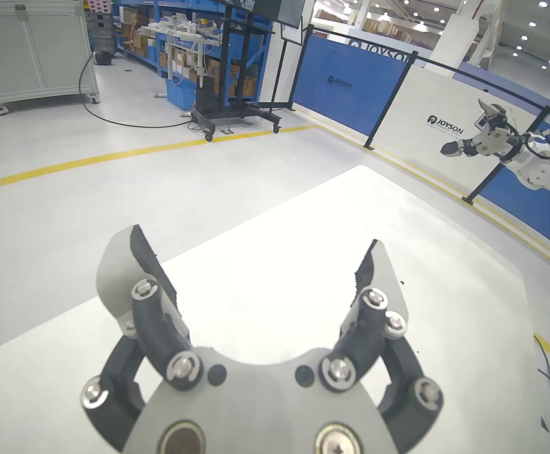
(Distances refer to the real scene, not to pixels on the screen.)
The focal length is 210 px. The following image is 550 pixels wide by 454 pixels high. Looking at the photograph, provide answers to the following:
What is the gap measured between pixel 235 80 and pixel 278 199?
1.846 m

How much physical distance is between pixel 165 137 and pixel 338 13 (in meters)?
4.377

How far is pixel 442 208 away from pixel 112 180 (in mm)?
3014

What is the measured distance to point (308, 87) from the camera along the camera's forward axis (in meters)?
3.191

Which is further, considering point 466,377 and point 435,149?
point 435,149

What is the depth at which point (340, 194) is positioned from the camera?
563 millimetres

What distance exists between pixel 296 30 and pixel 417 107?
1.753 m

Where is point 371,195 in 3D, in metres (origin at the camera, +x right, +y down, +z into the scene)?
(0.326, -0.106, 0.608)

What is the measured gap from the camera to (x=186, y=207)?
1.300 metres

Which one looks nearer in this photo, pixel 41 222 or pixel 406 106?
pixel 41 222

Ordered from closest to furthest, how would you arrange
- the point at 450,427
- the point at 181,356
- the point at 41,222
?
the point at 181,356
the point at 450,427
the point at 41,222

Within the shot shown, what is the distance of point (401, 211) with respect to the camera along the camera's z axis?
0.586 m

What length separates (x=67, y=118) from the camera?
1.817m

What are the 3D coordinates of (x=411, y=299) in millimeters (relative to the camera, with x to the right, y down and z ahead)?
(271, 124, 363)

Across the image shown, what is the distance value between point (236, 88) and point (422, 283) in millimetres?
2809

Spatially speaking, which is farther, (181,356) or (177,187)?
(177,187)

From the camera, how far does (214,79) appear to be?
1987mm

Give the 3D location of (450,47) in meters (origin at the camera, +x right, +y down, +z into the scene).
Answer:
(2.859, -2.783, 2.757)

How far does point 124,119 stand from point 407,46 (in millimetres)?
4226

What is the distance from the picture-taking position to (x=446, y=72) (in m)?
2.185

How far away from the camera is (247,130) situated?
2.430 meters

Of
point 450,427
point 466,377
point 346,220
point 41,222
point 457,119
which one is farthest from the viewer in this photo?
point 457,119

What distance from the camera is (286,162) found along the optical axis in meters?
2.035
